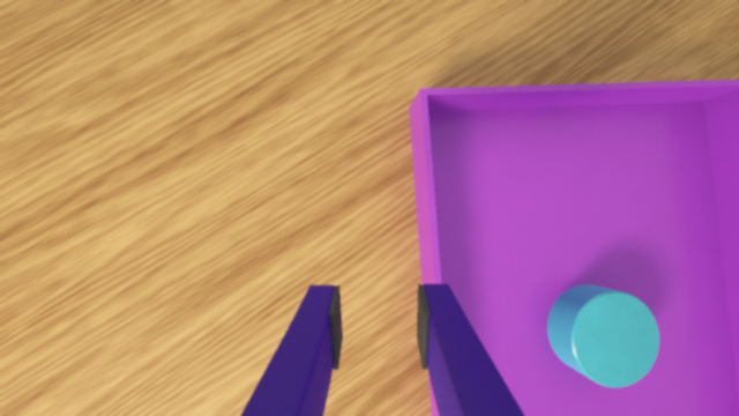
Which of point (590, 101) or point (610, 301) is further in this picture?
point (590, 101)

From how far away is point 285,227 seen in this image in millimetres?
207

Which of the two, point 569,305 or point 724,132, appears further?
point 724,132

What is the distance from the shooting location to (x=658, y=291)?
0.224 m

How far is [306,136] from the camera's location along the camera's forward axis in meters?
0.211

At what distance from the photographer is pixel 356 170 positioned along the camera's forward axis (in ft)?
0.697

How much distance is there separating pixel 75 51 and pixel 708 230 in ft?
1.409

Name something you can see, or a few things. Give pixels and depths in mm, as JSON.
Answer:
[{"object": "cylinder", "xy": [604, 334], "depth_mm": 193}, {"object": "tray", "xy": [588, 220], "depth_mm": 222}]

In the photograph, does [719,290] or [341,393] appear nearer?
[341,393]

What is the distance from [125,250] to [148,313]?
40 mm

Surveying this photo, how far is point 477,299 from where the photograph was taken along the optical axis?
21.2 cm

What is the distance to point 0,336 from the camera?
0.189 metres

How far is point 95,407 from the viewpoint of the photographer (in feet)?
0.628

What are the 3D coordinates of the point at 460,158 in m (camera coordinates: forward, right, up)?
(0.216, 0.059, 0.032)

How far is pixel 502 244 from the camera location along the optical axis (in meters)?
0.216

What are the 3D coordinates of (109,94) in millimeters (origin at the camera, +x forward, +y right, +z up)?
(201, -158, 69)

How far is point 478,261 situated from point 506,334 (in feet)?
0.164

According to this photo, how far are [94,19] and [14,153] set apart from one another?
93 millimetres
